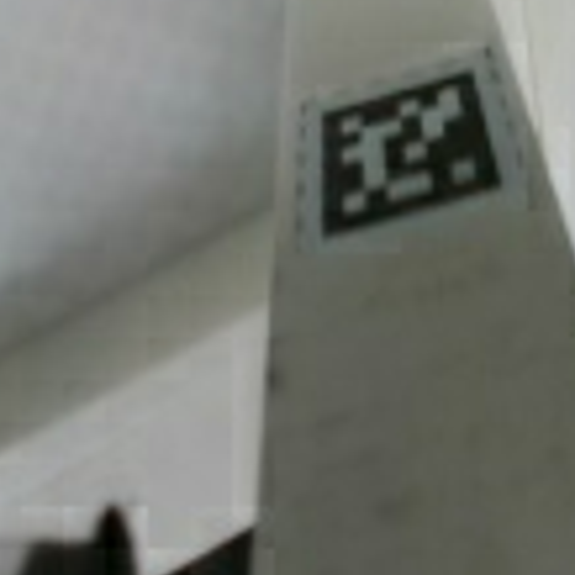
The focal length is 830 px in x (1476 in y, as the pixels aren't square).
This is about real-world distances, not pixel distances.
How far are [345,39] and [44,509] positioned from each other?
95 millimetres

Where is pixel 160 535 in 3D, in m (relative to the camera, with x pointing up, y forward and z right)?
(-0.029, 0.182, -0.026)

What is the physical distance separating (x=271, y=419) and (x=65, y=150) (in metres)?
0.122

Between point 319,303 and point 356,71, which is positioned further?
point 356,71

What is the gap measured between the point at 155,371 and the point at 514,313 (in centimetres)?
10.9

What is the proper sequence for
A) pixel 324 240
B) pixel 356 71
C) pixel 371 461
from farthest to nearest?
pixel 356 71 > pixel 324 240 > pixel 371 461

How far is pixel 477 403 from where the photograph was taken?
70mm

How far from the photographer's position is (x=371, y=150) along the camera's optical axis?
100 millimetres

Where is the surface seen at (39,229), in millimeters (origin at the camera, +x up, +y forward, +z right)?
(8, 192, -53)

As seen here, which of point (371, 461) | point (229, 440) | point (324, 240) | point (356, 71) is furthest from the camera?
point (229, 440)

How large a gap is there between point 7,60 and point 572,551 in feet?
0.491

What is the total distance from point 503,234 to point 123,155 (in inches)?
4.66

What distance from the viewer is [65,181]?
0.188 metres

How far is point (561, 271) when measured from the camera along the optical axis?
0.078m

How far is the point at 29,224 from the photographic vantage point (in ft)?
0.629

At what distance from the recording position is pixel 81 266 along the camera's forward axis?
194 mm

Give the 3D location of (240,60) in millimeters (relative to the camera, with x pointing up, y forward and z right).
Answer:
(27, 180, -10)

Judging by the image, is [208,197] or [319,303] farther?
[208,197]

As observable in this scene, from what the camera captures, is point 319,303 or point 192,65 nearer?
point 319,303

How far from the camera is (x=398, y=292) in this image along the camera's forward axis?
82 millimetres

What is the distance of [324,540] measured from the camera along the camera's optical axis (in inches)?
2.58

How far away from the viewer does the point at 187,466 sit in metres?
0.178
